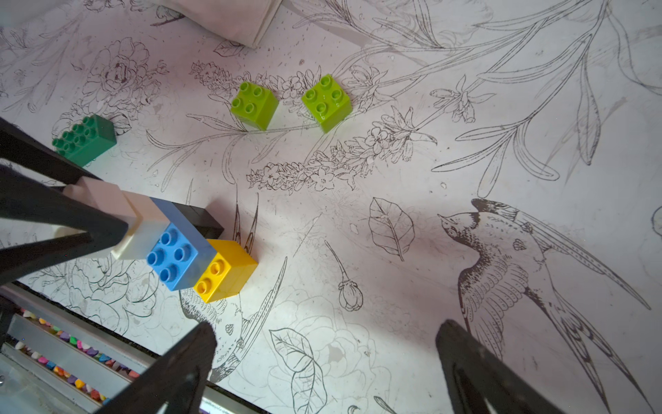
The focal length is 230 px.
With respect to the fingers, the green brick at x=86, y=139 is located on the left.
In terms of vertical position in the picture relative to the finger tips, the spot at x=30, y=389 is further down.
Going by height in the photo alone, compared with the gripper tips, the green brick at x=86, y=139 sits higher.
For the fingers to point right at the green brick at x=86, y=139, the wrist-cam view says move up.
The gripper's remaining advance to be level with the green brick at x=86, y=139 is 20 cm.
